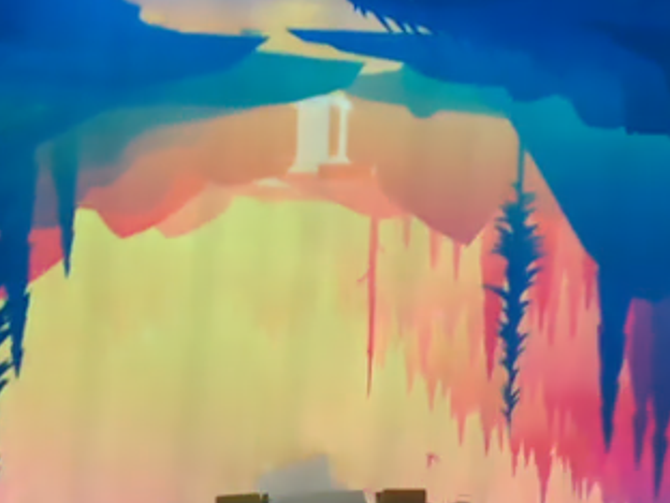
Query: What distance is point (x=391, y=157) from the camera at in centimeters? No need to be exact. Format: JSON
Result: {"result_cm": 38}
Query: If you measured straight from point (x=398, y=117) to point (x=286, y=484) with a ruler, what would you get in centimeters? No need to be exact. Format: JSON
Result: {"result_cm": 15}
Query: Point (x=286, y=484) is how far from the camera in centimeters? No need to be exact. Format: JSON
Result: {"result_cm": 39}
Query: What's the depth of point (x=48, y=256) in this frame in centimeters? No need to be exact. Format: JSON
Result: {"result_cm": 37}
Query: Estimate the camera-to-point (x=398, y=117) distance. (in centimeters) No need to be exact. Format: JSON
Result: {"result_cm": 38}
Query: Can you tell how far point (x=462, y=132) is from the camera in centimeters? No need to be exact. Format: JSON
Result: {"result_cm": 38}
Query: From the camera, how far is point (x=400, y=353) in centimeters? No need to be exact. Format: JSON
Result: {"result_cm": 39}
